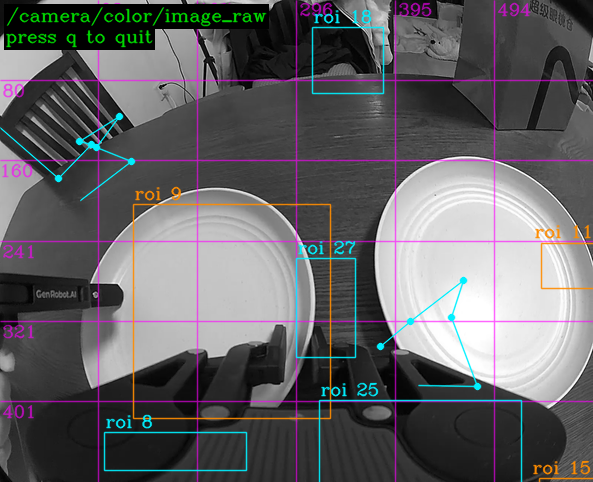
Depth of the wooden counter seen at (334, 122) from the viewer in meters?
0.264 meters
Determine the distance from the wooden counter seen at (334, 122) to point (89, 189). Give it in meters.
0.357 meters
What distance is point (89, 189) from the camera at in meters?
0.312 meters
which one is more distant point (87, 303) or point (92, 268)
point (92, 268)
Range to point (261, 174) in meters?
0.247 meters
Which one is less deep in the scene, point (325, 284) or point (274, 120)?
point (325, 284)
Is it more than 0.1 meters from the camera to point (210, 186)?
yes
